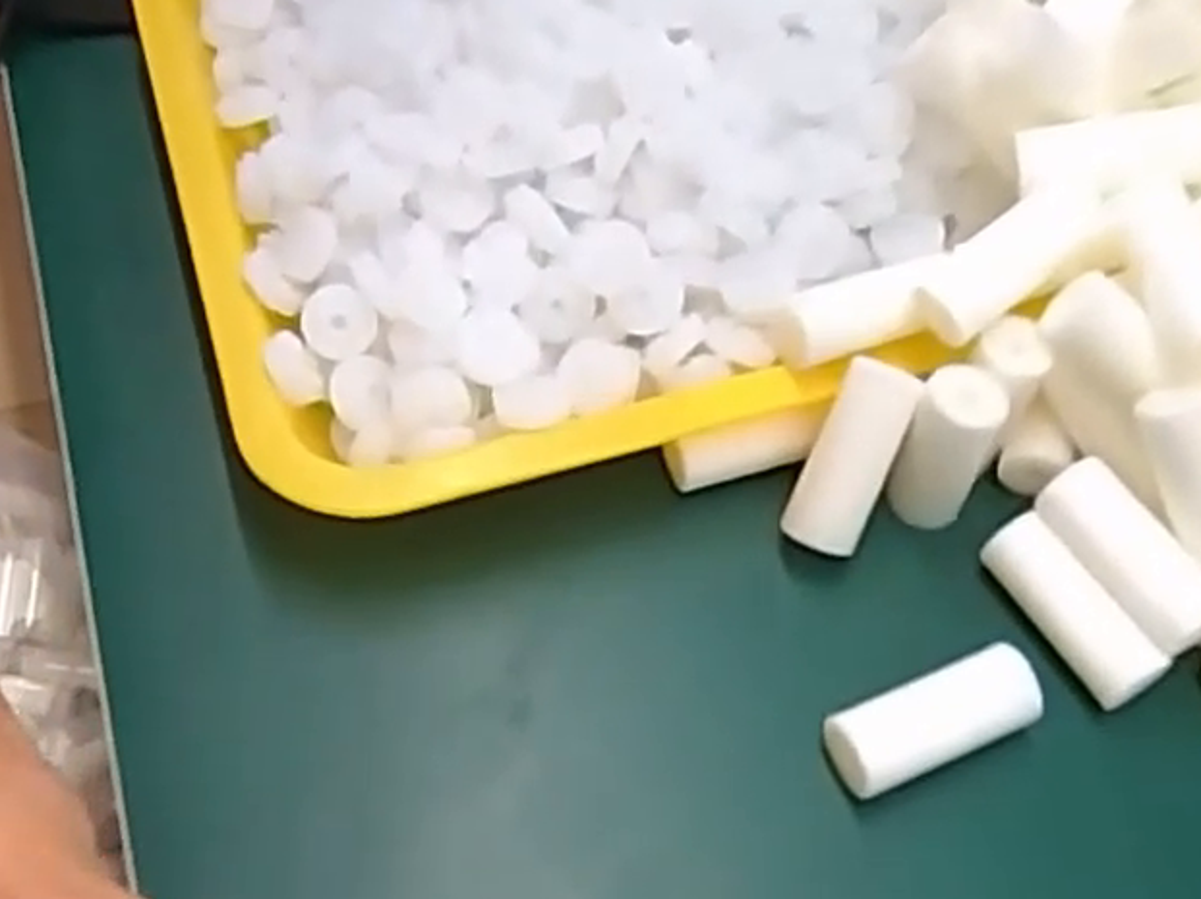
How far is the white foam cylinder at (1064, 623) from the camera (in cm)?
34.4
